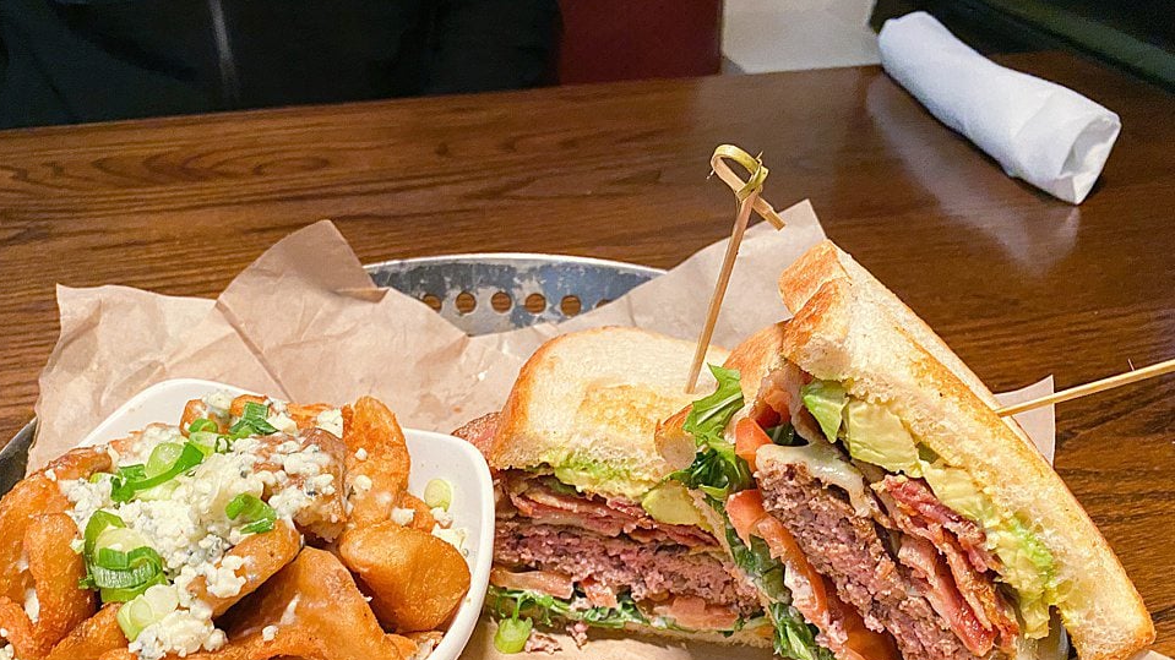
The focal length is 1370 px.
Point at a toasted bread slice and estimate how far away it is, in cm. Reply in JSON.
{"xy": [962, 437], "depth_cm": 30.8}
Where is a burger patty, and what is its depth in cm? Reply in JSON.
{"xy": [897, 606], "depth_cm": 33.0}
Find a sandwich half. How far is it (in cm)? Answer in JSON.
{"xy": [926, 505], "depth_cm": 31.3}
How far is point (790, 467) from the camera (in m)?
0.324
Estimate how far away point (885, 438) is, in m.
0.312
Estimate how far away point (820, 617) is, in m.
0.338
